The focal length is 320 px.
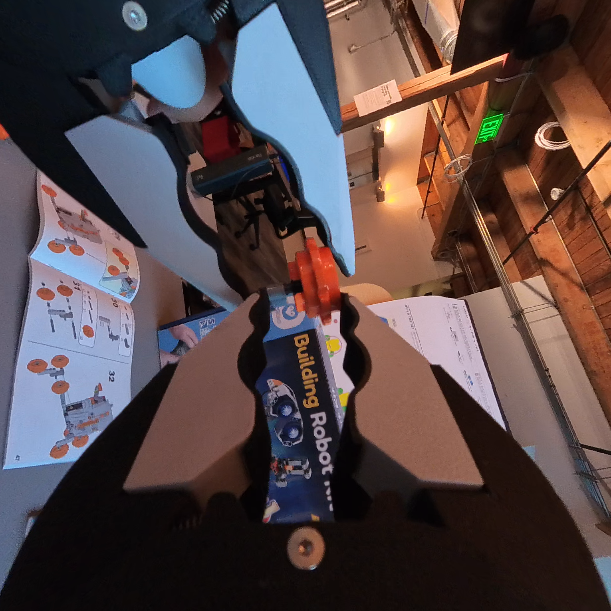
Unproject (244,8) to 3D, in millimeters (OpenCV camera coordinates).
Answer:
(-17, -84, 98)

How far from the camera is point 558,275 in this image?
3712 millimetres

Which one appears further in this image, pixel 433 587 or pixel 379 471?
pixel 379 471

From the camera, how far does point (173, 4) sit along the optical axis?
9.1 centimetres

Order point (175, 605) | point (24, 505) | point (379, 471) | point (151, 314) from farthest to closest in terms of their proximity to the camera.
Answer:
point (151, 314)
point (24, 505)
point (379, 471)
point (175, 605)

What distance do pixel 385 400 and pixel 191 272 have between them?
0.09 m

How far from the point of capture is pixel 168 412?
0.254ft

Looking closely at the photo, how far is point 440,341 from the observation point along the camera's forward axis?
54.8cm

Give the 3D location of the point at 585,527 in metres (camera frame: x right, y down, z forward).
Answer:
(3.254, 2.584, 3.527)

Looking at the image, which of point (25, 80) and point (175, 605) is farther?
point (25, 80)

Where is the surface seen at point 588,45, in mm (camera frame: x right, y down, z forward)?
(2440, -2228, 2868)

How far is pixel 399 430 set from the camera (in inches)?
2.81

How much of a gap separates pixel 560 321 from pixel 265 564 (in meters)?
5.29

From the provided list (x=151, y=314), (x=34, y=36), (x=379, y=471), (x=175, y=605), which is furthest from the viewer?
(x=151, y=314)

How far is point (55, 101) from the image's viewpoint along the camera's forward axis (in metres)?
0.10

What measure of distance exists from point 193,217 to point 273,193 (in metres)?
3.22

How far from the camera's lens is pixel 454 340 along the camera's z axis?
566 millimetres

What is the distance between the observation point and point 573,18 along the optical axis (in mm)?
2884

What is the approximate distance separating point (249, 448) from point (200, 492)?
0.01 meters

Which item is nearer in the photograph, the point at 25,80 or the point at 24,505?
the point at 25,80

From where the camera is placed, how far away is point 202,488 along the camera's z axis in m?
0.06

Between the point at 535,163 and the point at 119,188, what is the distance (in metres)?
5.02

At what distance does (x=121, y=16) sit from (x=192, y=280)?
0.08m
